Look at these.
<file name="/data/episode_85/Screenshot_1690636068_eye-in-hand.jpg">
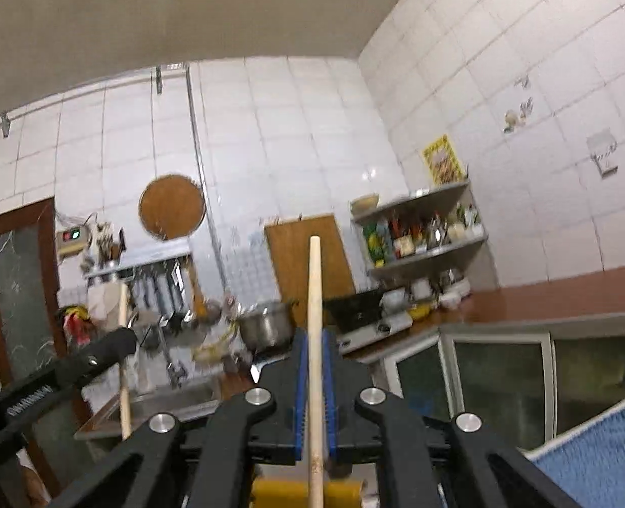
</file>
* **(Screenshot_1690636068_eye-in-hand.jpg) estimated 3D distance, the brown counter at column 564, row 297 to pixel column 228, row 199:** 1.66 meters
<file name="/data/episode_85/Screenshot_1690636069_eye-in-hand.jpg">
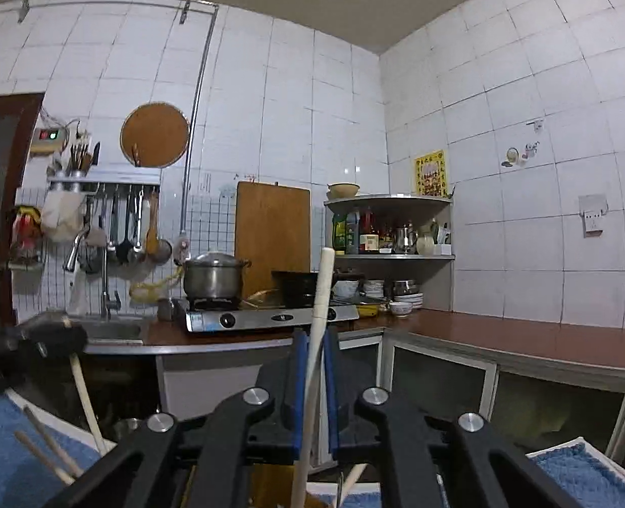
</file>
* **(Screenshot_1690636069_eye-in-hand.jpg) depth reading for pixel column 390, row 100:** 2.07 meters
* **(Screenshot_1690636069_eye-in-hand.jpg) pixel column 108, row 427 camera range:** 0.92 meters
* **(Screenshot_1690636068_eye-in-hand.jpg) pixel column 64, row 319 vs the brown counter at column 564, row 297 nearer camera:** the brown counter at column 564, row 297
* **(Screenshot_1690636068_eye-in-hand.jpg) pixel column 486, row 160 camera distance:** 1.43 meters
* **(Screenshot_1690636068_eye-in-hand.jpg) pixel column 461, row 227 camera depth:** 1.54 meters
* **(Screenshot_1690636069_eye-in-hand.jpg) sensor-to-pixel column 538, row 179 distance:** 1.16 meters
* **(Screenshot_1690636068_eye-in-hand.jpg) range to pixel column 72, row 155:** 1.36 meters
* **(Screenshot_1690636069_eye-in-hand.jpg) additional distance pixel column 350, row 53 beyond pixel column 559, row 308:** 0.96 meters
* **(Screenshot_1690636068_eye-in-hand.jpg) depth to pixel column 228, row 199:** 1.64 meters
